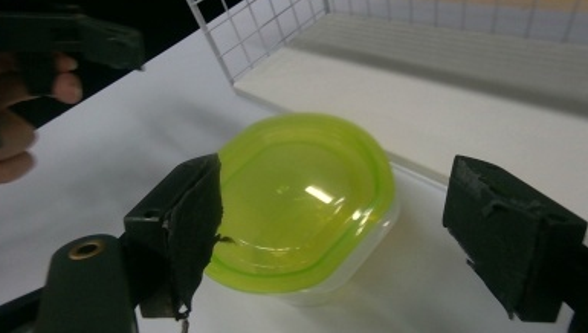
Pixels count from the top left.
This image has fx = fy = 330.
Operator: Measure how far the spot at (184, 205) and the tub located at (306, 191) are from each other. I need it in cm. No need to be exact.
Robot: 10cm
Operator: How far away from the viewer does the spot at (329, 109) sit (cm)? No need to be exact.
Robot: 27cm
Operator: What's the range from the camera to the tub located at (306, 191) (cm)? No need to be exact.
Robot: 17cm
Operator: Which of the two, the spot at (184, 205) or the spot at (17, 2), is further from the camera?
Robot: the spot at (17, 2)
